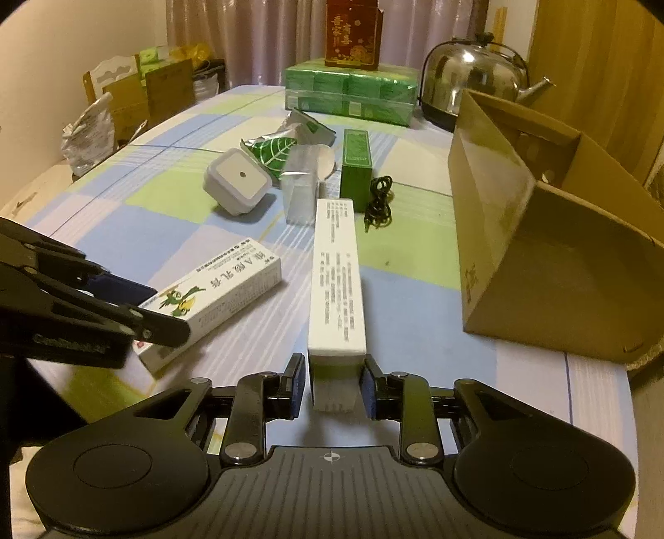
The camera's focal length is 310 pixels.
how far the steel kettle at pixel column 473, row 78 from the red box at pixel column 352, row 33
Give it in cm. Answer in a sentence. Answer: In the real scene, the steel kettle at pixel column 473, row 78 and the red box at pixel column 352, row 33 are separated by 26.0 cm, point to point.
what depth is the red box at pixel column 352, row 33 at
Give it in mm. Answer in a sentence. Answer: From the viewpoint of this photo, the red box at pixel column 352, row 33 is 464 mm away.
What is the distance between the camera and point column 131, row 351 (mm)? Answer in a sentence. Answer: Point column 131, row 351 lies at roughly 193 mm from the camera.
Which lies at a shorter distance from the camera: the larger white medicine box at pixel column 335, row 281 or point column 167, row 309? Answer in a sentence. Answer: Of the two, the larger white medicine box at pixel column 335, row 281 and point column 167, row 309, the one nearest the camera is the larger white medicine box at pixel column 335, row 281.
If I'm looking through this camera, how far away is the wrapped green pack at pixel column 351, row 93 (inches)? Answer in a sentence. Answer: The distance between the lens and the wrapped green pack at pixel column 351, row 93 is 20.3 in.
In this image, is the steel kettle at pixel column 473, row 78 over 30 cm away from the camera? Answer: Yes.
